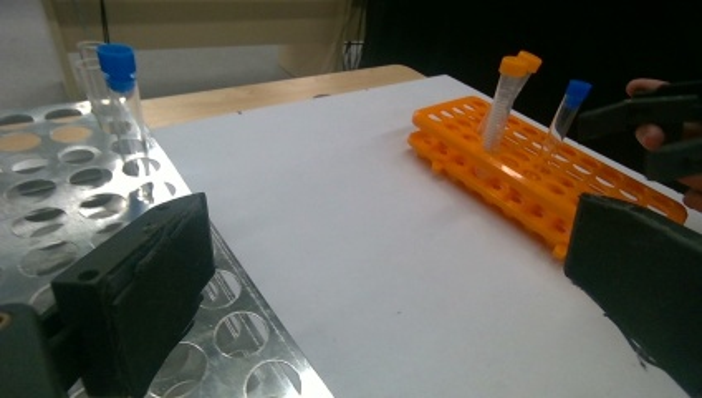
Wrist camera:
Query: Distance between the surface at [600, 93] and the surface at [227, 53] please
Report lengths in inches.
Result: 83.4 in.
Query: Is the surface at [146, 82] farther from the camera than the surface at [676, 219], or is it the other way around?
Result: The surface at [146, 82].
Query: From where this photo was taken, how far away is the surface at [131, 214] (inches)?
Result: 6.6 in.
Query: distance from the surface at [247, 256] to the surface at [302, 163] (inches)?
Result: 5.1 in.
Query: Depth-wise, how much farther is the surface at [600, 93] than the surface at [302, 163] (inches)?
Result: 23.7 in.
